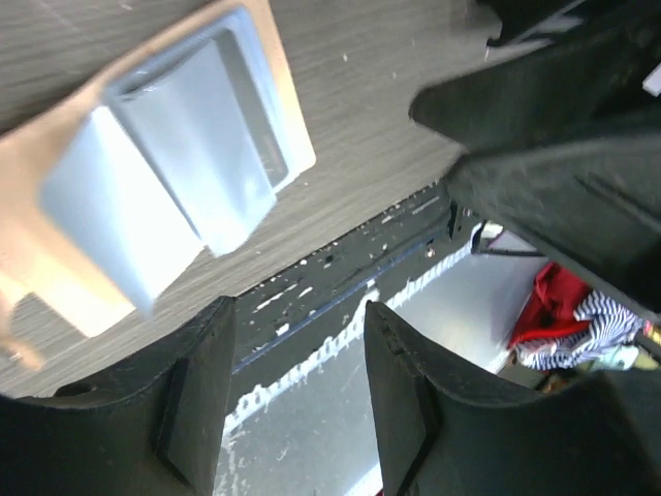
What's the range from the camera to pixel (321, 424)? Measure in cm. I'd say 46.4 centimeters.
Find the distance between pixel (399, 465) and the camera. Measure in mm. 93 millimeters or so.
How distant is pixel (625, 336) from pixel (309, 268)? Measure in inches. I get 29.8 inches.
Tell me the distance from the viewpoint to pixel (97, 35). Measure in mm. It's 165 millimeters away.
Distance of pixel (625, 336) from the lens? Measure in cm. Close to 82.9 centimeters.
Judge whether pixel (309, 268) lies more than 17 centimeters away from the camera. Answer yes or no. Yes.
